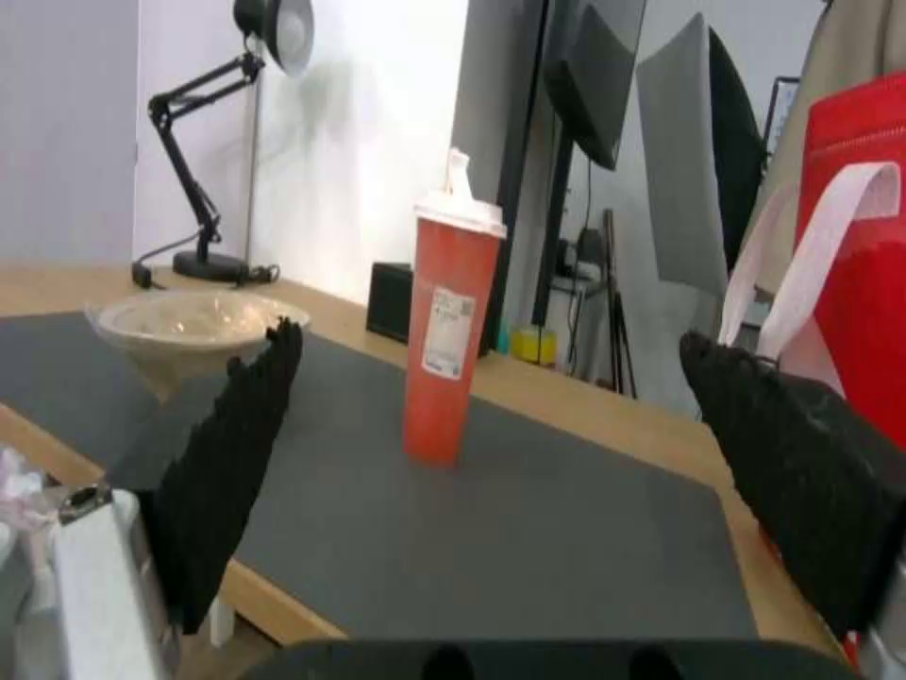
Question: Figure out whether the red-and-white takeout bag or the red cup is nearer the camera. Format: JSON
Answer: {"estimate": "red-and-white takeout bag"}

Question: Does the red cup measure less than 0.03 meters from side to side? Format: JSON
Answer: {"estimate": false}

